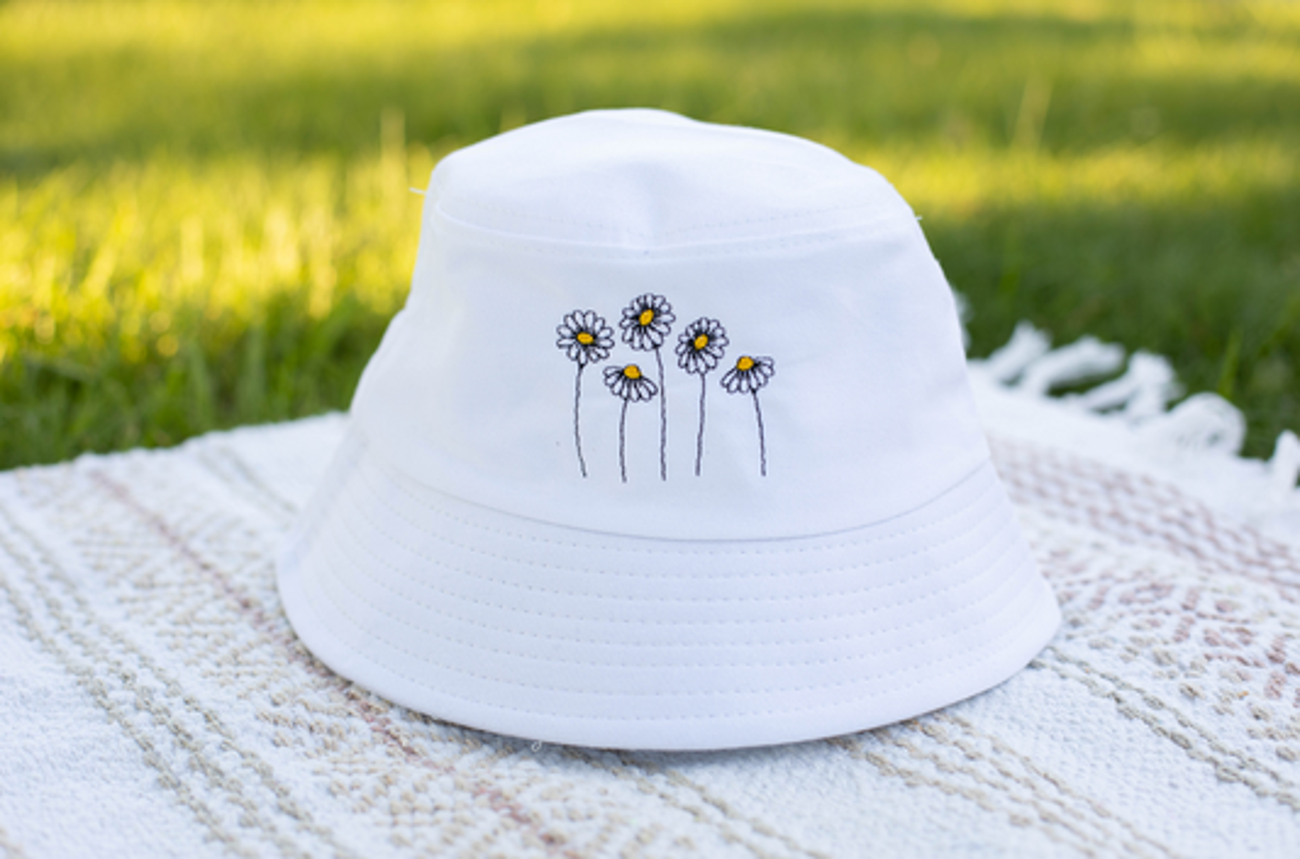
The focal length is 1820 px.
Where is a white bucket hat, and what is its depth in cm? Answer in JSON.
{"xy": [667, 455], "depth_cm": 62.3}
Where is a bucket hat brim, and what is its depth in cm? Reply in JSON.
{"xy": [659, 618], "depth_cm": 61.0}
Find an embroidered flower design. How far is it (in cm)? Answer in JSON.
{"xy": [652, 337], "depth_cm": 62.5}
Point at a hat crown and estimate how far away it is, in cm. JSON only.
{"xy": [671, 337], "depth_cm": 62.4}
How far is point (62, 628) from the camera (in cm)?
69.1
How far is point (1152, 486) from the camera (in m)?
0.846
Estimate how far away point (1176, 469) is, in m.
0.871
